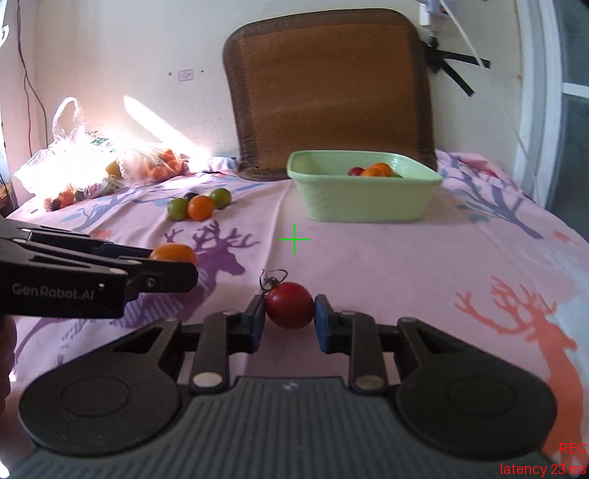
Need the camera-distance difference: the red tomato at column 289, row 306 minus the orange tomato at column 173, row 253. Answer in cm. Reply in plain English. Close to -3 cm.
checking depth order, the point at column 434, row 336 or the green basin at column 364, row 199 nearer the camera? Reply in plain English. It's the point at column 434, row 336.
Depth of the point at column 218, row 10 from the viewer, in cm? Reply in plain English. 40 cm or so.
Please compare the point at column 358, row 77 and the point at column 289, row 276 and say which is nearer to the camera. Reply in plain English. The point at column 289, row 276 is closest.
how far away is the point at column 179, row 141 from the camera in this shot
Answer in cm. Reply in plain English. The depth is 55 cm.
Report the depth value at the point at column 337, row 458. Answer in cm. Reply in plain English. The point at column 337, row 458 sits about 4 cm away.
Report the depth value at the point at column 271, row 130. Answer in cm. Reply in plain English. The camera is 51 cm from the point at column 271, row 130.
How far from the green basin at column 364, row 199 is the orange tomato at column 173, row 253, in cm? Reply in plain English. approx 19 cm
